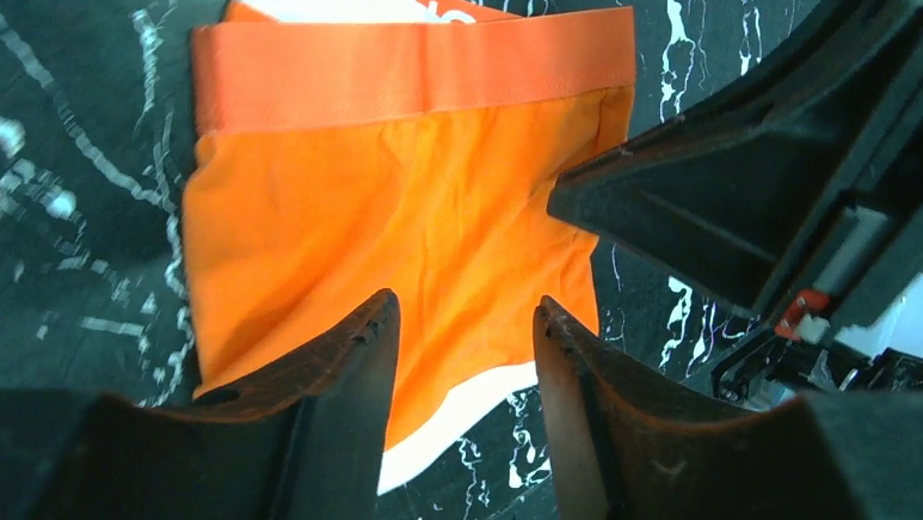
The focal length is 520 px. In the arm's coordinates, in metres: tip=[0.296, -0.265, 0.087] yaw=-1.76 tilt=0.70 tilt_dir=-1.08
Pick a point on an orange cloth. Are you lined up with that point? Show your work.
Orange cloth: at (394, 134)
Where the gripper would land, going straight down: (386, 231)
Gap right in the image ≈ 0.004 m
Gap up in the image ≈ 0.036 m
Image right, in the arm's axes = (cos(yaw), sin(yaw)) = (cos(-1.76), sin(-1.76)) = (-0.188, -0.982)
Image up, in the arm's axes = (-sin(yaw), cos(yaw)) = (0.982, -0.188)
Move = gap right * image right + gap up * image up = 0.004 * (-0.188, -0.982) + 0.036 * (0.982, -0.188) = (0.035, -0.011) m
Target = tip + move = (0.296, -0.265) + (0.035, -0.011) = (0.331, -0.276) m
Length of the move = sqrt(0.035^2 + (-0.011)^2) = 0.037 m
Lined up (within 0.02 m)? 0.037 >= 0.02, so no
